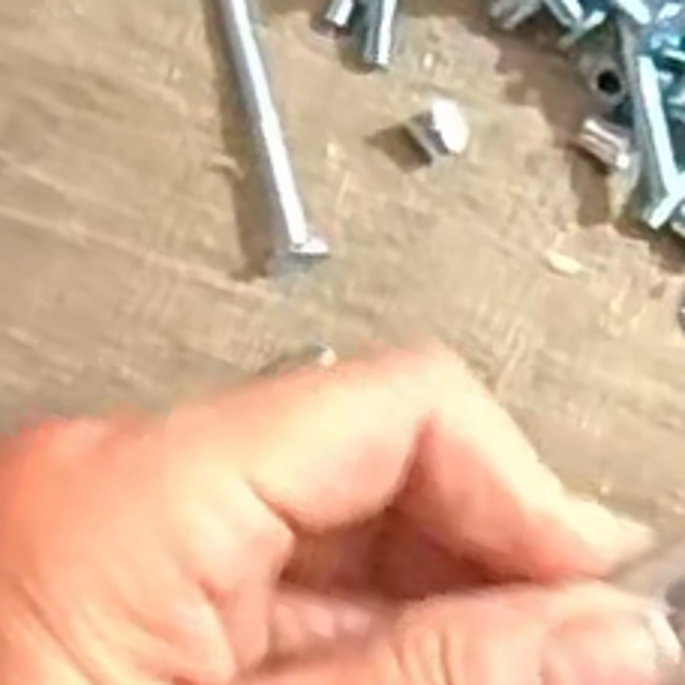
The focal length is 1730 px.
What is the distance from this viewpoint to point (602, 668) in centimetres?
22.3

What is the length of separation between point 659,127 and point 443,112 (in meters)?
0.038

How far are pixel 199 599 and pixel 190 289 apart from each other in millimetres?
108

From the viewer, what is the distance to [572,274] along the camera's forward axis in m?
0.311

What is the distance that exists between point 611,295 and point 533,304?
1.4 cm

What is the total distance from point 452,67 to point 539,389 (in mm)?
62

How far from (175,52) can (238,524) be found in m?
0.133

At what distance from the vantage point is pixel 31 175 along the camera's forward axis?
30.7 centimetres

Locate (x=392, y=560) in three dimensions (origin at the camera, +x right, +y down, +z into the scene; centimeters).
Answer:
(0.7, 3.0, 24.5)

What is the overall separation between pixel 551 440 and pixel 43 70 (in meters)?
0.110

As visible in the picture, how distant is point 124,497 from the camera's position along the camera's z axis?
0.203 meters

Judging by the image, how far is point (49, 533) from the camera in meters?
0.203

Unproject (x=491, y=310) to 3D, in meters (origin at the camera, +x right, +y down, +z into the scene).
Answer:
(0.026, -0.006, 0.307)

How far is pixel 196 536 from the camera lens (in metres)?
0.203

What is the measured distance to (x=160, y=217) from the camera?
1.012 feet

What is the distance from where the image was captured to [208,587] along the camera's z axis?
0.205 m

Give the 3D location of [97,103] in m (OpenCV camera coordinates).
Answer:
(-0.044, -0.043, 0.309)

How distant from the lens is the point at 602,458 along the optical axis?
303 mm
